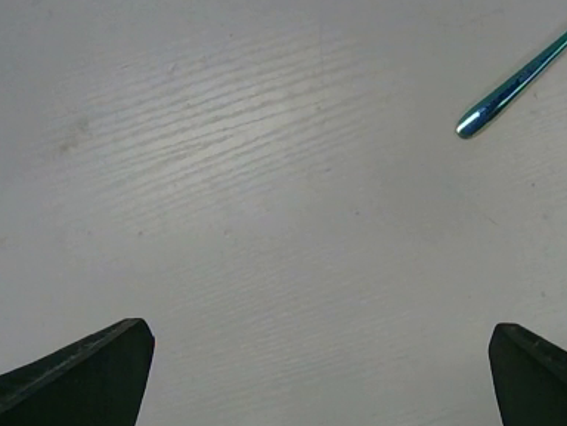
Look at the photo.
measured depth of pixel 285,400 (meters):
0.291
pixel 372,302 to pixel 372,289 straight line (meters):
0.007
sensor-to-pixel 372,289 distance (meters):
0.287
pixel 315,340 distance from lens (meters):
0.291
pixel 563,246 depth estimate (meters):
0.274
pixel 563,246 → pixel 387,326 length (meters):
0.096
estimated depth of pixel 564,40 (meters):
0.278
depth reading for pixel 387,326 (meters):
0.285
